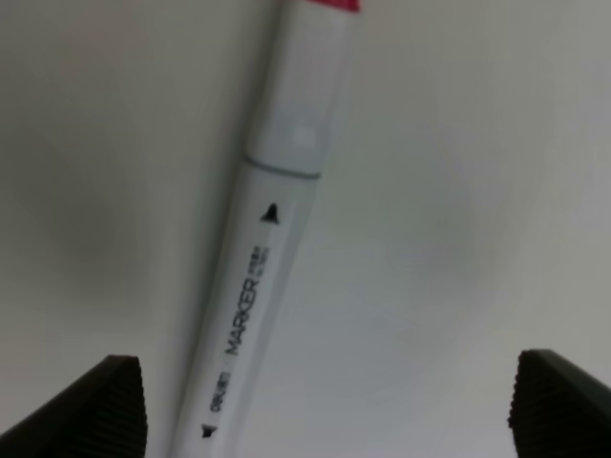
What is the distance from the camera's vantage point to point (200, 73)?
10.9cm

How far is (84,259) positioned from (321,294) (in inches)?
2.05

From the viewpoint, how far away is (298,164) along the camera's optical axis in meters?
0.107

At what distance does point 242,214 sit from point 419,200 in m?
0.037

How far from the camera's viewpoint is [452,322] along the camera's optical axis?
5.34 inches

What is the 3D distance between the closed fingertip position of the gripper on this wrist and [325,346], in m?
0.015

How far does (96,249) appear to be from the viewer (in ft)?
0.410

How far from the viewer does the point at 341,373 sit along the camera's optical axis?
0.142 m

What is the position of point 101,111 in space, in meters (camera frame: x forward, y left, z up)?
(0.112, 0.040, 0.023)

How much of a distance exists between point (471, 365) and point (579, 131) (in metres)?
0.060

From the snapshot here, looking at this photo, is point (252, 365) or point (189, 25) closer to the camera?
point (189, 25)

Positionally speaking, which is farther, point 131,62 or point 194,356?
point 194,356

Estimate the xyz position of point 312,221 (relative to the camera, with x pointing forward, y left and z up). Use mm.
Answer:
(124, -1, 2)

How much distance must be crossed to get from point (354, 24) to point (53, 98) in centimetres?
5.8

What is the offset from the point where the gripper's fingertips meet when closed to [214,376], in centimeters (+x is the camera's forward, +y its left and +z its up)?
(0.6, 2.5, -0.2)

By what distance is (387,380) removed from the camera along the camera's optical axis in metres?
0.143

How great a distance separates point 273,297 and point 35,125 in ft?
0.188

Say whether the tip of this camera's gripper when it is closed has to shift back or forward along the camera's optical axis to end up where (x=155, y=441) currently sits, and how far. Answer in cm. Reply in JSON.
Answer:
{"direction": "forward", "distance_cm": 2.7}

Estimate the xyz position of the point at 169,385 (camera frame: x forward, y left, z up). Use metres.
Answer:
(0.142, 0.034, -0.037)

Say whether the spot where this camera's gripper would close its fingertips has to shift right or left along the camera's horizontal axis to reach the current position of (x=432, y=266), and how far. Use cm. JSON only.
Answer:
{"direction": "right", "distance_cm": 2.4}

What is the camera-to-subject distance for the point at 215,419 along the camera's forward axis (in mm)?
136

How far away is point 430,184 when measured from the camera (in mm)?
120

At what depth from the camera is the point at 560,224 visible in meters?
0.125
